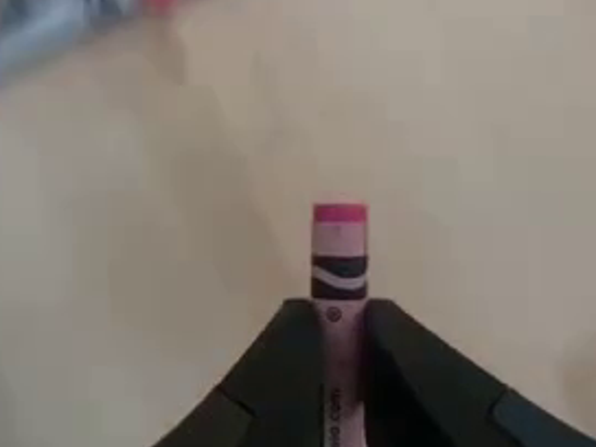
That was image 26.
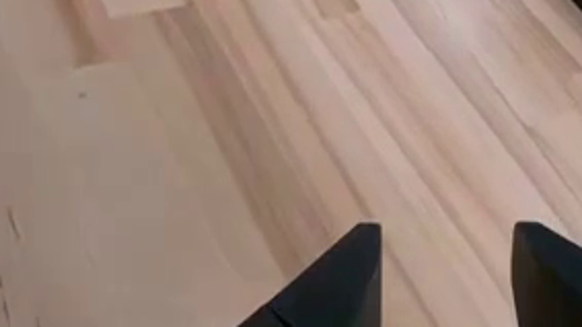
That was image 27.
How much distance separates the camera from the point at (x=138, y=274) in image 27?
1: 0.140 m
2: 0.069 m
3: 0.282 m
3
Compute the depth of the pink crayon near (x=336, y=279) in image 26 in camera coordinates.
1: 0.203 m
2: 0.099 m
2
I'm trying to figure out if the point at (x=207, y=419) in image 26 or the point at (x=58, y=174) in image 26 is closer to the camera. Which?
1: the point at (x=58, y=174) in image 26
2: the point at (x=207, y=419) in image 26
2
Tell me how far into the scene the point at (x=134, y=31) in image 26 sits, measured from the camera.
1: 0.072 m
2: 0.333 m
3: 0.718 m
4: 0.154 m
4
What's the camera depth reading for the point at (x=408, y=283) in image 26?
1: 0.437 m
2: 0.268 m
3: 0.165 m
3
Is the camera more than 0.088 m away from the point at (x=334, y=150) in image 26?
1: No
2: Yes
2
